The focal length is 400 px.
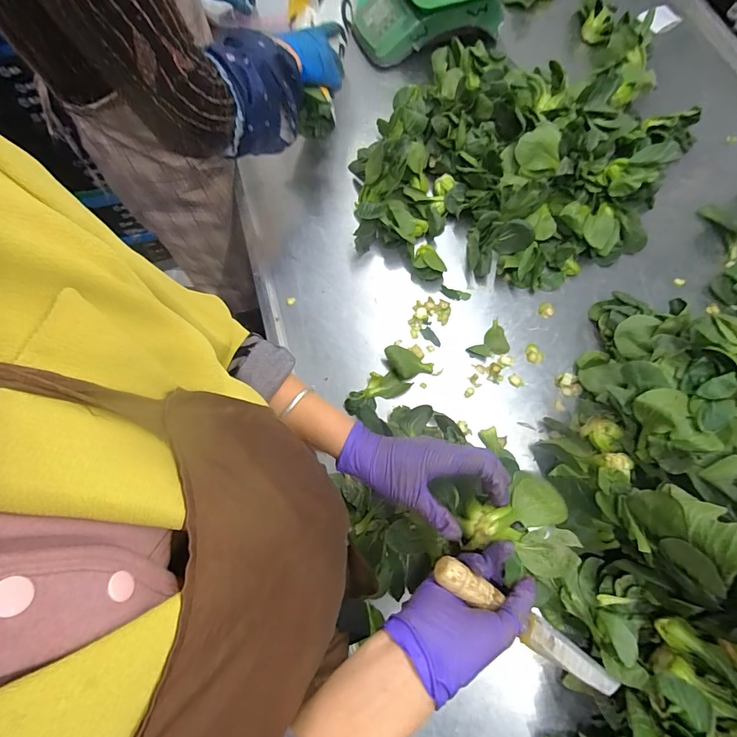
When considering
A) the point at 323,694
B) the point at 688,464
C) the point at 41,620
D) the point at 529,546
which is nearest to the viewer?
the point at 41,620

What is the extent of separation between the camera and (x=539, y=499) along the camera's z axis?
39.1 cm

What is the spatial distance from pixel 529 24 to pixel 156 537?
1256mm

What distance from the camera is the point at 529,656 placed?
19.68 inches

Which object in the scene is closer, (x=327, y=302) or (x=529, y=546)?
(x=529, y=546)

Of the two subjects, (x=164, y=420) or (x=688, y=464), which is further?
(x=688, y=464)

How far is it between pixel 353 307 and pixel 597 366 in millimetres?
393

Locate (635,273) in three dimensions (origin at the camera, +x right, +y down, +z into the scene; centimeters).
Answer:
(46.4, -16.5, 69.7)

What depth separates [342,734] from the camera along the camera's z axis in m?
0.28

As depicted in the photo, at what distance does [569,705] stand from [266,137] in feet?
2.67

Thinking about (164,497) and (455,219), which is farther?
(455,219)

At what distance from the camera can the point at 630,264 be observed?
27.54 inches

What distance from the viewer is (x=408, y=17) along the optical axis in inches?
30.44

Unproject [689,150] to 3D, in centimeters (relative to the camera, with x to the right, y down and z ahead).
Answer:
(63.6, -43.2, 79.3)

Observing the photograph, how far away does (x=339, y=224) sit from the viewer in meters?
0.72

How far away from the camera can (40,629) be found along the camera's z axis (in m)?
0.13

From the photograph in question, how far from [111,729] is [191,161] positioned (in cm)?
68.2

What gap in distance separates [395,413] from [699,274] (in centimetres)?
59.0

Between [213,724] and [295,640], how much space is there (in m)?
0.08

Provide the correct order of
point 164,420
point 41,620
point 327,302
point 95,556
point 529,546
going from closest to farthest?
1. point 41,620
2. point 95,556
3. point 164,420
4. point 529,546
5. point 327,302

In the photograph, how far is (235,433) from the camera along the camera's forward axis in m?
0.24

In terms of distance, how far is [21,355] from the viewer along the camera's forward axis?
0.530 feet

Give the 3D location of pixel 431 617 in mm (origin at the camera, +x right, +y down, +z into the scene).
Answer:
(49, 196, 315)
